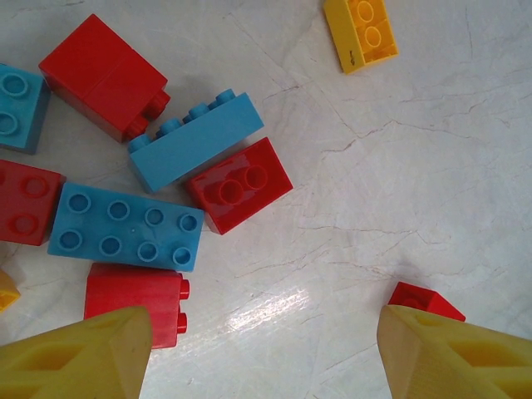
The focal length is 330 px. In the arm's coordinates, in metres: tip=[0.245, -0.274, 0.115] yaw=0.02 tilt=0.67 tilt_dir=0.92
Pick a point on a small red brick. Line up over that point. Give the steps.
Small red brick: at (424, 301)
Where the gripper would land: (185, 273)
Gap right in the image ≈ 0.152 m
Gap up in the image ≈ -0.028 m
Image right, in the arm's axes = (cos(yaw), sin(yaw)) = (cos(0.02), sin(0.02)) = (1.000, 0.020)
Image up, in the arm's axes = (-sin(yaw), cos(yaw)) = (-0.020, 1.000)
Move = gap right × image right + gap up × image up = 0.152 × (1.000, 0.020) + (-0.028) × (-0.020, 1.000) = (0.153, -0.025) m
Goal = tip + move = (0.245, -0.274) + (0.153, -0.025) = (0.398, -0.299) m
Distance to move = √(0.153² + (-0.025)²) = 0.155 m
Lined up before moving (within 0.02 m)? 0.155 ≥ 0.02, so no
